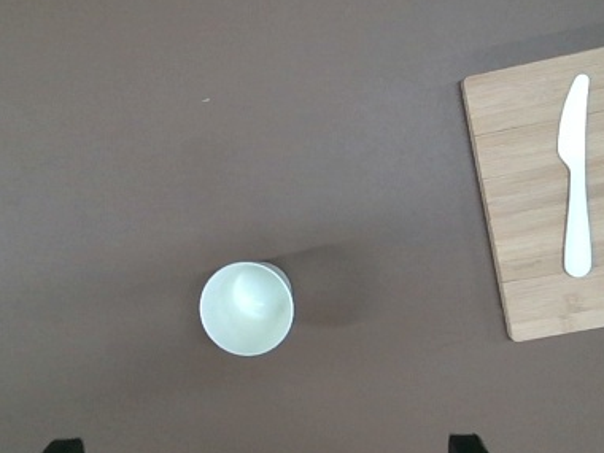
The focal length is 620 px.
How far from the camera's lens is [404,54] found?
549 millimetres

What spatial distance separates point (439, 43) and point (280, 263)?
245 mm

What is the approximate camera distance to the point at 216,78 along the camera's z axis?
1.859 ft

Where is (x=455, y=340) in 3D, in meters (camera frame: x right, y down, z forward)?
(0.141, 0.105, 0.563)

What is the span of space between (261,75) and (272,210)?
0.407ft

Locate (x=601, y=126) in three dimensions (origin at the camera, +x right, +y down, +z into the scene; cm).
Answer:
(25.7, -8.6, 52.3)

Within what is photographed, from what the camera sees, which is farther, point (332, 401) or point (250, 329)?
point (332, 401)

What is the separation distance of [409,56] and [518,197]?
0.159m

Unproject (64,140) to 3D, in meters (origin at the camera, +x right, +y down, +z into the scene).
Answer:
(-0.226, -0.082, 0.584)

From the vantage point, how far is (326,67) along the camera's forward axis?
0.557m

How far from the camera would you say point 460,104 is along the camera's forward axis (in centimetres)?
54.8

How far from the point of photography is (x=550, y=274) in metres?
0.536

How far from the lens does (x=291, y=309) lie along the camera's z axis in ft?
1.625

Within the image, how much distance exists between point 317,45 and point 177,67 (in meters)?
0.131

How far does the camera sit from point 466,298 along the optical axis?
1.834ft

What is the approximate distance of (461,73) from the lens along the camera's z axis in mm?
545

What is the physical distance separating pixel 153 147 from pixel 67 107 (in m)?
0.092

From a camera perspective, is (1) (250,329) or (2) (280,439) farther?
(2) (280,439)

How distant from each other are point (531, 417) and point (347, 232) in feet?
0.784

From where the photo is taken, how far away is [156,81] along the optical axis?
0.572 m

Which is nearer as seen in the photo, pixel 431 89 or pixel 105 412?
pixel 431 89
